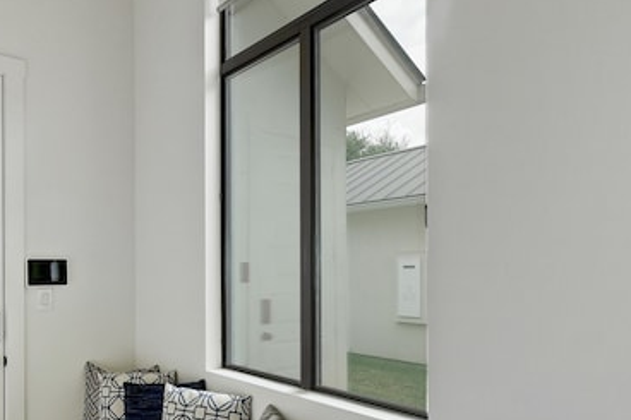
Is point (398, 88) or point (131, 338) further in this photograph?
point (131, 338)

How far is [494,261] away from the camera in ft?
4.72

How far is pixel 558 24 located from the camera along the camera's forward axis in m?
1.39

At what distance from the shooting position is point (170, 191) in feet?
8.51

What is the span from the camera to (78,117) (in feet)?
8.69

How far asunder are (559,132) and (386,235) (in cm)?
64

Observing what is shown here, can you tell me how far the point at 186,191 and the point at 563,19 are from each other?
1648 millimetres

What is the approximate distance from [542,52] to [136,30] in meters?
2.24

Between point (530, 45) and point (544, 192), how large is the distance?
1.16 feet

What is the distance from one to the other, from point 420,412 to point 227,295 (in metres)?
1.07

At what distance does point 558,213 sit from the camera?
4.40ft

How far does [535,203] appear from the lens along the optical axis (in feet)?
4.53

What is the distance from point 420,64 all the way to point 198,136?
108 centimetres

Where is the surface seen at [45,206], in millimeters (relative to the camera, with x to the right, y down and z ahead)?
(-1339, -23, 2469)

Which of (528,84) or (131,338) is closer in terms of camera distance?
(528,84)

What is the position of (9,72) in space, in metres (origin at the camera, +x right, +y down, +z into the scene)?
(-1.46, -0.66, 2.41)

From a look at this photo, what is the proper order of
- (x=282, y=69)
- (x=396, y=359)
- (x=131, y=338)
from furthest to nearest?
(x=131, y=338) > (x=282, y=69) > (x=396, y=359)

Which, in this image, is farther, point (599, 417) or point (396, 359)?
point (396, 359)

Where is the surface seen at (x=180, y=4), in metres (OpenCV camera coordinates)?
(-0.67, -0.99, 2.63)

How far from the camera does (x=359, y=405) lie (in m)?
1.80

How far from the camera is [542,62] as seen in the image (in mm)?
1404

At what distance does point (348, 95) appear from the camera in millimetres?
2033

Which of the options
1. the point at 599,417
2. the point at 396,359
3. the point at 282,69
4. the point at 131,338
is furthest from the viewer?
the point at 131,338
